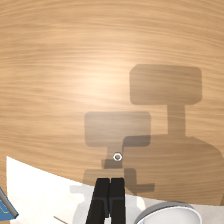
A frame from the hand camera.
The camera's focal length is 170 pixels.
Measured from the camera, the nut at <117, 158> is 8.1 in away.
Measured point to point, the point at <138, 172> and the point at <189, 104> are 4.3 in apart.
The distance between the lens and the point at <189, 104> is 7.8 in.
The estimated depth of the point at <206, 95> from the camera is 7.7 in.
